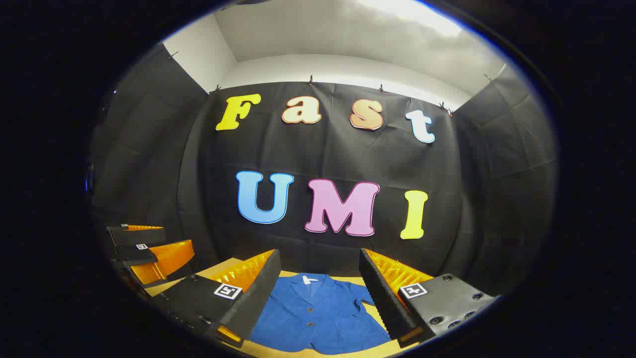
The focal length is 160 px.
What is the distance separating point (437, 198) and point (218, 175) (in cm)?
136.2

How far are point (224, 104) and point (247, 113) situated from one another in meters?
0.281

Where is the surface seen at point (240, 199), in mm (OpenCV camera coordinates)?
(-454, 109, 843)

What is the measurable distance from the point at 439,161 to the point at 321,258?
3.347ft

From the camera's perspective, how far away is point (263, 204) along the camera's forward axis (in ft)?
2.759

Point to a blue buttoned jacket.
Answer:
[318,318]

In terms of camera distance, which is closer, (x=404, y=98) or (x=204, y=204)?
(x=204, y=204)

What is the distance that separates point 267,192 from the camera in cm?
85.0

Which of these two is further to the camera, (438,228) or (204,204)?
(204,204)

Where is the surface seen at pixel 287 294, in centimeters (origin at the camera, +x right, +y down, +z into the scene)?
(-13.7, 55.5, 53.1)

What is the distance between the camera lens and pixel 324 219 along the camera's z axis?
813 mm

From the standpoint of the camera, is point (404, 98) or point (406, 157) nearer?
point (406, 157)

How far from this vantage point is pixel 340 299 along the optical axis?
0.493m

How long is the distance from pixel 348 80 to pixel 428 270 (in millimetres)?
1718

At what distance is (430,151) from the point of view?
0.858 meters

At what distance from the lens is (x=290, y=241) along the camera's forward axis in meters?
0.818

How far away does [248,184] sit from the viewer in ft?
2.798

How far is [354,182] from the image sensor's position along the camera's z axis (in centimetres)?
83.4
